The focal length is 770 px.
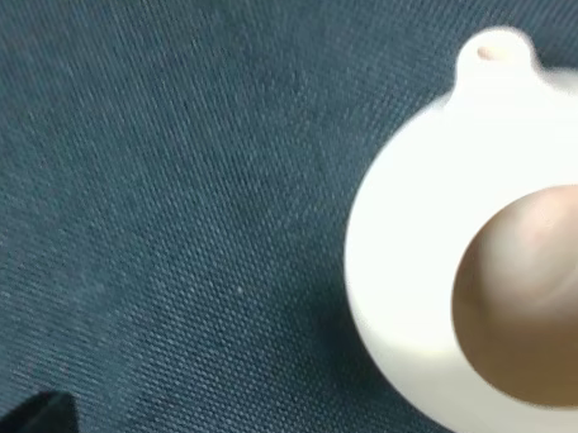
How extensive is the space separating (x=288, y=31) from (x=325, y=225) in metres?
0.051

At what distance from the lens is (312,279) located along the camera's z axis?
208 mm

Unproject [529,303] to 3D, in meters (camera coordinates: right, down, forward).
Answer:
(0.058, 0.021, 0.184)

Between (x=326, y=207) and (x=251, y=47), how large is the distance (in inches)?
1.78

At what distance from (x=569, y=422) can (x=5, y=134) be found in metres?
0.153

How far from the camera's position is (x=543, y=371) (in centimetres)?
16.6

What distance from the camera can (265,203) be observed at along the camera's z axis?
0.671 feet

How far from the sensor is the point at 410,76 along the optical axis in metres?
0.198

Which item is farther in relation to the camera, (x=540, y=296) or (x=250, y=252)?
(x=250, y=252)

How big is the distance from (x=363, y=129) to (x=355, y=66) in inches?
0.63

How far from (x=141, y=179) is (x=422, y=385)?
0.092 meters

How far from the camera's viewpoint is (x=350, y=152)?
0.663 ft

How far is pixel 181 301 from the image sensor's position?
210 mm

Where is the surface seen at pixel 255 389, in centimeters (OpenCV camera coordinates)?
(-0.9, 4.9, 21.5)

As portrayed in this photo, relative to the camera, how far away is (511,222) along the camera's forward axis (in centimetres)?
18.3

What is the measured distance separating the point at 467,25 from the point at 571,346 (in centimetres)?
8.3

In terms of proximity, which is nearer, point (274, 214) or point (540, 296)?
point (540, 296)

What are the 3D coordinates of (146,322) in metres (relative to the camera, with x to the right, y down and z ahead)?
(-0.039, 0.029, 0.212)

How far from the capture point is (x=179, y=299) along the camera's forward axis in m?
0.210

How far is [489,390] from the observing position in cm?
15.2
